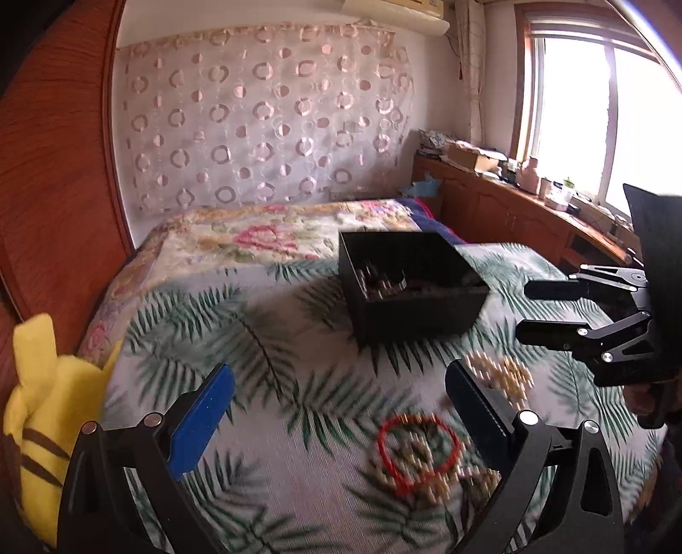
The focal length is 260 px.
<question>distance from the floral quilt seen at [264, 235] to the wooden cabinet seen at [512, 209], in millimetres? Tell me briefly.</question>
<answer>I get 1387 mm.</answer>
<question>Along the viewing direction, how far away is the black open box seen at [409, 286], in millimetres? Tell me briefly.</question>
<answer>About 295 mm.</answer>
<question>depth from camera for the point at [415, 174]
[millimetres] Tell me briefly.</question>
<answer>Maybe 2117 mm.</answer>
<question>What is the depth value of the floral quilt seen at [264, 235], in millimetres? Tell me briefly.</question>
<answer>It's roughly 1091 mm from the lens.</answer>
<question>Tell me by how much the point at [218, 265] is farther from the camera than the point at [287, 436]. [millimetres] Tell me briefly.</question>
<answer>Depth difference is 693 mm.</answer>
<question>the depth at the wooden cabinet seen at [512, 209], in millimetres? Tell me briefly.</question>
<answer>Close to 1269 mm.</answer>
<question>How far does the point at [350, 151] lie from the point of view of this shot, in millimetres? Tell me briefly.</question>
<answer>Estimated at 1904 mm.</answer>
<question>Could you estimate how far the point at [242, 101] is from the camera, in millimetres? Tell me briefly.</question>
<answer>The depth is 1429 mm.</answer>
